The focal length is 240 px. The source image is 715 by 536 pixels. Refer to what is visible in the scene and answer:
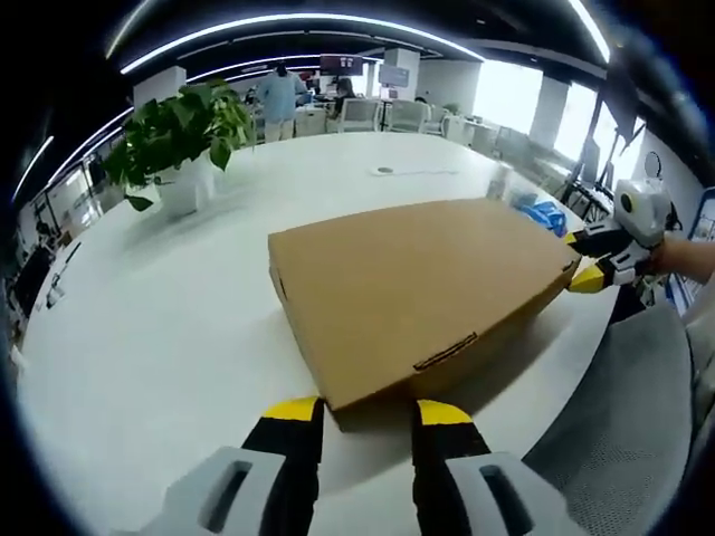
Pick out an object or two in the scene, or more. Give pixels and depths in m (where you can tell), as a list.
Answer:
- shoe box (419, 292): 0.135 m
- white table (145, 325)

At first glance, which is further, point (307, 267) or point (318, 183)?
point (318, 183)

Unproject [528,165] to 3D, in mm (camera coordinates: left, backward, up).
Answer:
(-2060, -2176, 1607)

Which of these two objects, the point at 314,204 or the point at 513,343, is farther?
the point at 314,204

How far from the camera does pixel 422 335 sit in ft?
0.37

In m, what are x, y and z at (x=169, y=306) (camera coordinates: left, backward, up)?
(0.267, -0.232, -0.021)

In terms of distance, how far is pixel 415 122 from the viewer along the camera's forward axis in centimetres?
260.9

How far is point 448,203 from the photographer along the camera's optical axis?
9.11 inches

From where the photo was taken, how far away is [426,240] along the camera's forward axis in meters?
0.17

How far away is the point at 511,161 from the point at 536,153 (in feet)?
3.80

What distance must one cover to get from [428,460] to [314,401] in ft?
0.19

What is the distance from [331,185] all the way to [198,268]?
12.51 inches

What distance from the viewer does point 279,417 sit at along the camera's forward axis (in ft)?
0.27

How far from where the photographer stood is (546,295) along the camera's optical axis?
0.16m

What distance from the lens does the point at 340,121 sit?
2.08 m

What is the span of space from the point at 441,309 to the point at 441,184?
50.2 centimetres

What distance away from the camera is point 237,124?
0.35 metres

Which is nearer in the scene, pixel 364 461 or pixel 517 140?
pixel 364 461
